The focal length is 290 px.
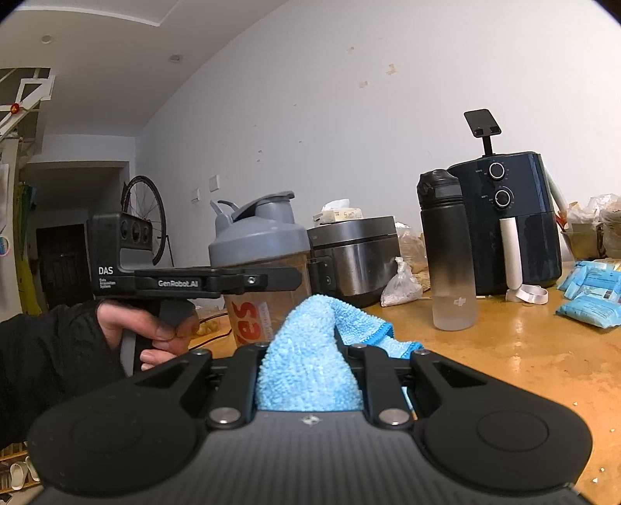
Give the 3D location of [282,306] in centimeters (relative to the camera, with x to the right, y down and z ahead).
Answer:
(-2.2, 3.8, 24.7)

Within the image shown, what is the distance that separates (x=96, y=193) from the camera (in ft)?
9.364

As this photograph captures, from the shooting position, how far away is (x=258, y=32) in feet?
4.415

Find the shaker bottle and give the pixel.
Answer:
[264,241]

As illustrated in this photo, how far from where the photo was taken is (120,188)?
99.65 inches

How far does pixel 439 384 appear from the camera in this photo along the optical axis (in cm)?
6.5

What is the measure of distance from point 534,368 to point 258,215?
328 millimetres

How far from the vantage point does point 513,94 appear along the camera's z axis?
71.1cm

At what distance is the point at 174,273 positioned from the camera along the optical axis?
18.8 centimetres

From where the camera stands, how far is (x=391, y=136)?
103.4 cm

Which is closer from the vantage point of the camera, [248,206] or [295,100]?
[248,206]

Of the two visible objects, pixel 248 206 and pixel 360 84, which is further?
pixel 360 84

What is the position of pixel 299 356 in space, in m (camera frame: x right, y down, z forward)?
(-0.003, 0.028, 0.084)

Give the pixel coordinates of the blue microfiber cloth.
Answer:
(311, 357)

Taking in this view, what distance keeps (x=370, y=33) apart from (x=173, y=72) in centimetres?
154.5

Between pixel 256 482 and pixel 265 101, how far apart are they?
163.6cm

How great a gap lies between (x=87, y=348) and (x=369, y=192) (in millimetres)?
1089

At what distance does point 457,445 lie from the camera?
4.1 cm

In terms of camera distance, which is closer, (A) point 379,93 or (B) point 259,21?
(A) point 379,93
